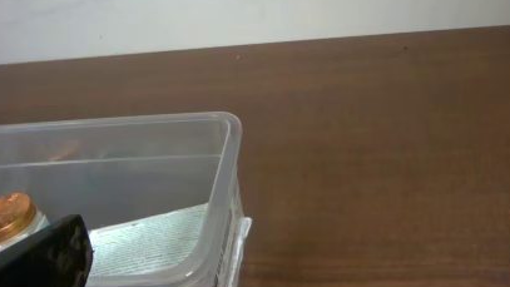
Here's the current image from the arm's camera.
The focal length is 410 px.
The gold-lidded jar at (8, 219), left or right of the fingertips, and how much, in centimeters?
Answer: Close to 19.0 cm to the left.
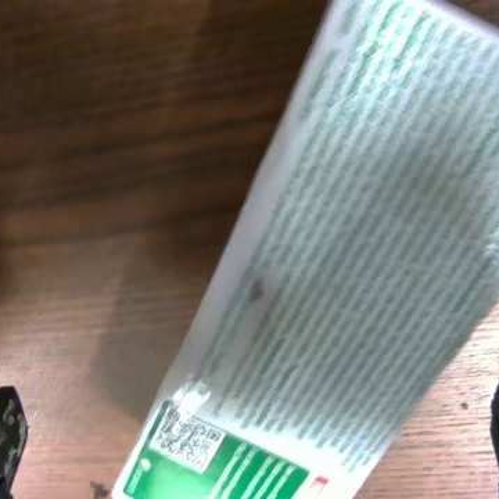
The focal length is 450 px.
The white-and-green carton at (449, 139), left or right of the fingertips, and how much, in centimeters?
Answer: Close to 3.2 cm to the right.
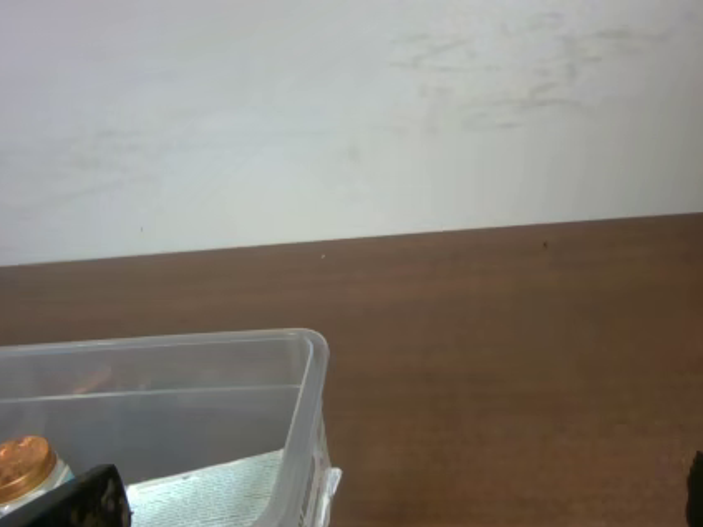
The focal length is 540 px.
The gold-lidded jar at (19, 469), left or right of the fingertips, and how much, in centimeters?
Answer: Close to 19.0 cm to the left.
